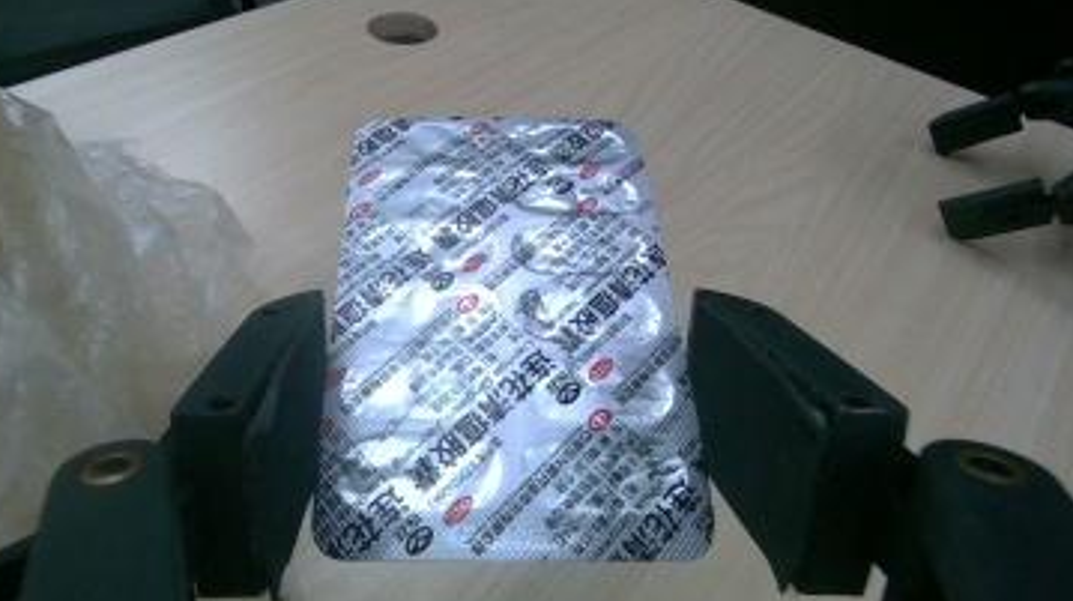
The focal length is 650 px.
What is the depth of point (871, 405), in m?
0.07
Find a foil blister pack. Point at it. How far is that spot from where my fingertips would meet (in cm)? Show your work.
Where the fingertips would meet: pixel (500, 339), depth ≈ 11.4 cm
Foil blister pack: pixel (512, 435), depth ≈ 9.1 cm
Forward = object depth - fingertip depth = 9.1 - 11.4 = -2.3 cm
Right of the fingertips ≈ 0.0 cm
Down from the fingertips ≈ 1.2 cm
Straight-line distance = sqrt(forward^2 + right^2 + down^2) = sqrt((-2.3)^2 + 0.0^2 + 1.2^2) = 2.6 cm
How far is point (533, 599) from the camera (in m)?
0.20
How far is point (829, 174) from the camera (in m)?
0.36
